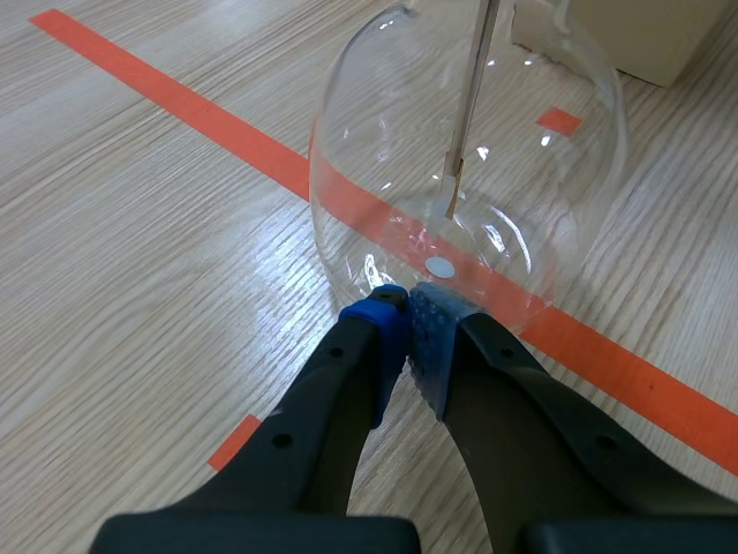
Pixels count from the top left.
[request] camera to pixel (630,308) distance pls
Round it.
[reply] 17 centimeters
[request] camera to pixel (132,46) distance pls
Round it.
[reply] 28 centimeters
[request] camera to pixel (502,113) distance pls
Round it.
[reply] 22 centimeters
